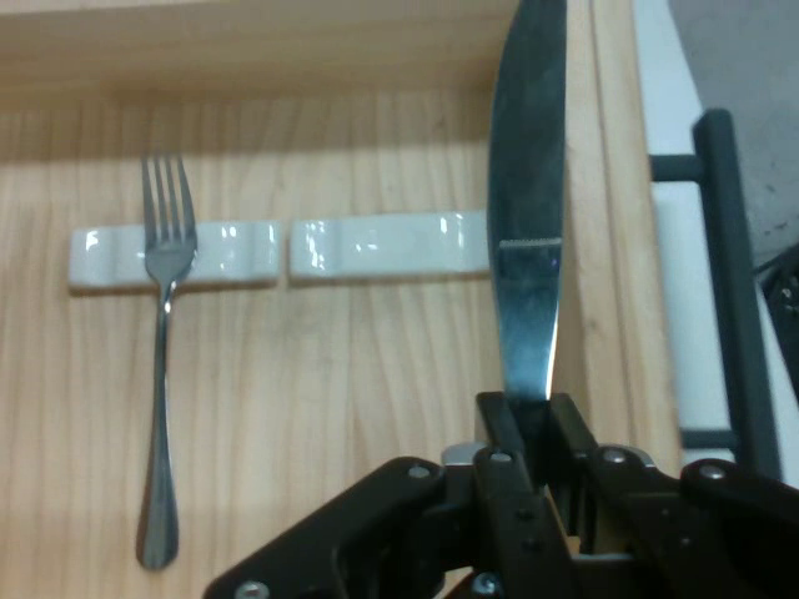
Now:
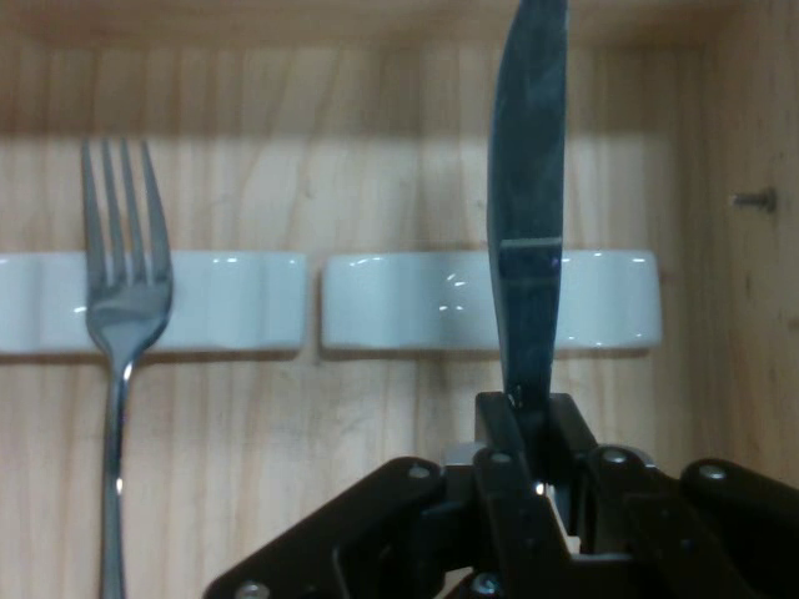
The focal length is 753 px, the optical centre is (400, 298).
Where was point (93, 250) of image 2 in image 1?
[148, 221]
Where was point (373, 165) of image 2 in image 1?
[323, 167]
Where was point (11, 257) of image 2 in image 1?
[99, 229]
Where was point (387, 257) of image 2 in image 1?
[331, 222]
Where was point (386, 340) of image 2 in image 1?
[329, 271]
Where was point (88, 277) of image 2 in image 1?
[146, 239]
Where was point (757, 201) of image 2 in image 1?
hidden
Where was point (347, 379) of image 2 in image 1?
[307, 299]
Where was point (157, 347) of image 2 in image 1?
[188, 279]
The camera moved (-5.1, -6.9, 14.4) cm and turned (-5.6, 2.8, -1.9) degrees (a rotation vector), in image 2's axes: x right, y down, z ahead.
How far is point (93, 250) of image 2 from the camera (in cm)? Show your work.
In image 1: (148, 221)
Lens distortion: small
With the camera's turn undone = (148, 221) rotated by (5.6, -2.8, 1.9) degrees = (106, 134)
Parallax in y = 134 − 250 = -116 px
Pixels from centre = 134 − 298 = -164 px
Depth = (focal length × move down − pixels from centre × move ahead) ÷ parallax = (753 × (-6.9) − (-164) × 14.4) ÷ (-116) = (-5195.7 − (-2361.6)) ÷ (-116) = -2834.1 ÷ (-116) = 24.4 cm
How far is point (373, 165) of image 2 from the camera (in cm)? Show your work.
In image 1: (323, 167)
Lens distortion: small
With the camera's turn undone = (323, 167) rotated by (5.6, -2.8, 1.9) degrees = (289, 85)
Parallax in x = 289 − 373 = -84 px
Pixels from centre = 289 − 400 = -111 px
Depth = (focal length × move right − pixels from centre × move ahead) ÷ parallax = (753 × (-5.1) − (-111) × 14.4) ÷ (-84) = (-3840.3 − (-1598.4)) ÷ (-84) = -2241.9 ÷ (-84) = 26.7 cm
